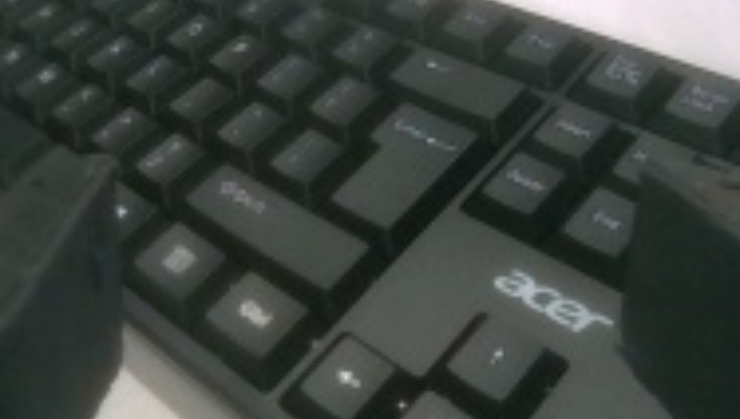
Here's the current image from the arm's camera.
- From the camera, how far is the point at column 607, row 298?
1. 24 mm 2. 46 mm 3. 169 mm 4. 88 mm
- 3. 169 mm
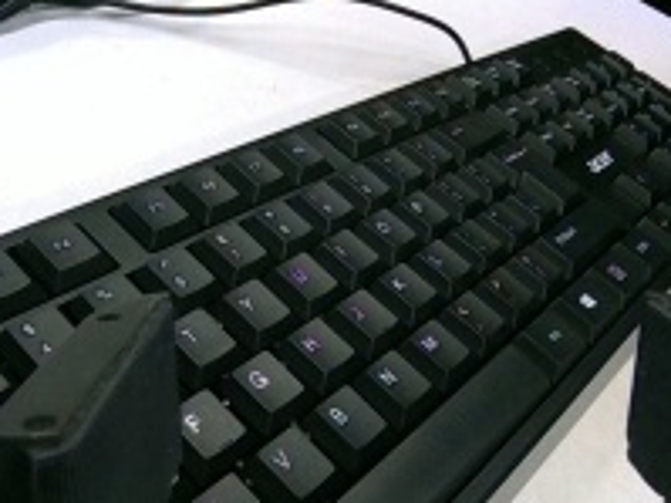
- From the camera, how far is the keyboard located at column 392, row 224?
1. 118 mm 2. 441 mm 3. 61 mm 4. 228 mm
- 4. 228 mm
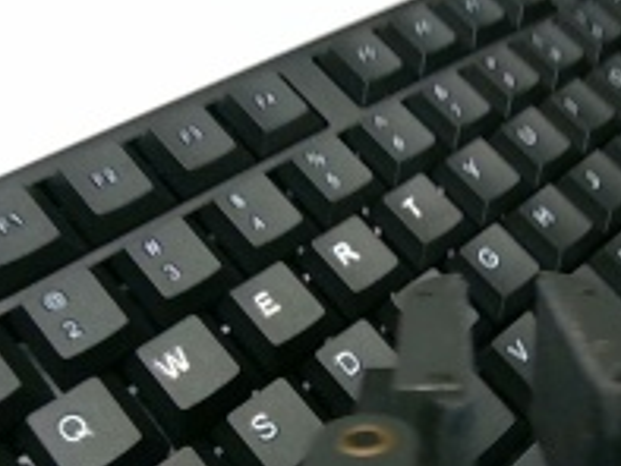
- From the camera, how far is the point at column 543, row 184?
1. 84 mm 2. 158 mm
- 2. 158 mm
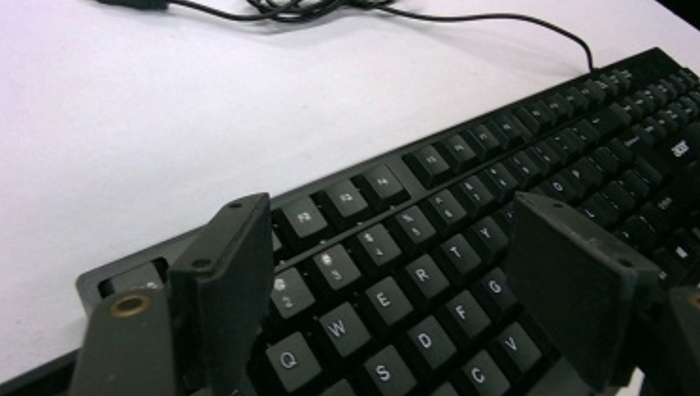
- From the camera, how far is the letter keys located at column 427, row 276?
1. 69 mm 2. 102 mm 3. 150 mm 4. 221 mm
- 3. 150 mm
